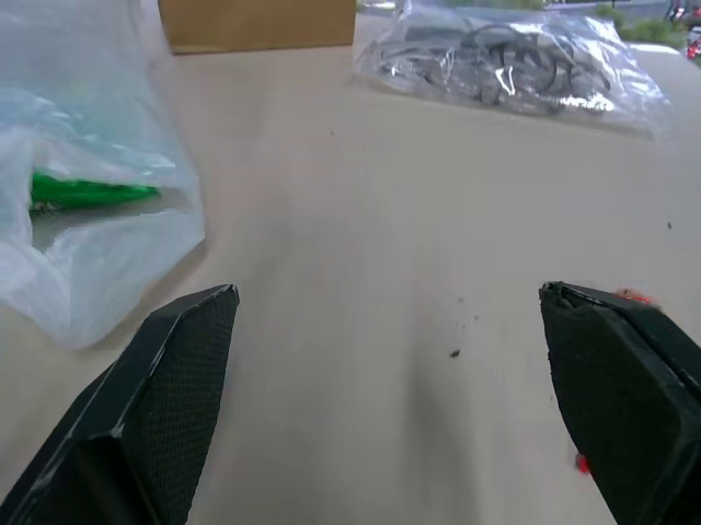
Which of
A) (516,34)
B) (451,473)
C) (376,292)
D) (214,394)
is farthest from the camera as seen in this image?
(516,34)

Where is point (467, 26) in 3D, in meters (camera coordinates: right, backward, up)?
(0.108, -0.380, 0.210)

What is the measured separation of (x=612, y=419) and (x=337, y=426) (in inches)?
3.13

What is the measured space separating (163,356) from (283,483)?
0.067 metres

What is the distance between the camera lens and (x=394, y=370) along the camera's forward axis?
147 mm

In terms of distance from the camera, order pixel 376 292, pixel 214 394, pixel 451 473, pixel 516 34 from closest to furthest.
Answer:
pixel 214 394 → pixel 451 473 → pixel 376 292 → pixel 516 34

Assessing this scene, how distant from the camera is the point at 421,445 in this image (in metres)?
0.128

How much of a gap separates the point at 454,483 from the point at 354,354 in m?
0.051

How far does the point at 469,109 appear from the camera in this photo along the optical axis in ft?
1.054

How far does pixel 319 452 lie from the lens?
123 mm

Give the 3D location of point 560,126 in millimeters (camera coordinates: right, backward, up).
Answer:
(155, -309, 98)

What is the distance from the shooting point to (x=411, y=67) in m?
0.322

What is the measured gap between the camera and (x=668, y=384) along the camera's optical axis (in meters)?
0.060

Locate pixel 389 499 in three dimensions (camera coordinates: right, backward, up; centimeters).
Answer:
(1.2, -11.7, -6.5)

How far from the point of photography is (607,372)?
0.236 ft

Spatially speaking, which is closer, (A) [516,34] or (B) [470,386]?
(B) [470,386]

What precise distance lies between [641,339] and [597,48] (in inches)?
16.11

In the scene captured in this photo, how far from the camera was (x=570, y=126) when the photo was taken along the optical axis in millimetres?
310

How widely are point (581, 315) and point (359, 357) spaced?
0.083 meters

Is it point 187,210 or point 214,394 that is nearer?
point 214,394

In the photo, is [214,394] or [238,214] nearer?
[214,394]

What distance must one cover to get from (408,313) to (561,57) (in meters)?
0.306

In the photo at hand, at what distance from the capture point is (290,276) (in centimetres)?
17.7
